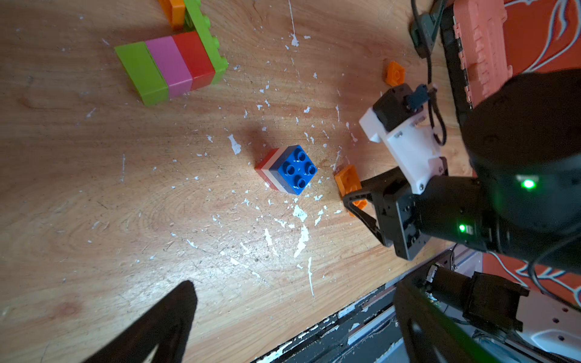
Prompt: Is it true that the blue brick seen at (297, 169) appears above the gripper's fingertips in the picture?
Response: yes

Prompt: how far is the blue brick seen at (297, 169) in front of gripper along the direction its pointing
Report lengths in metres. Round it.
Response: 0.10

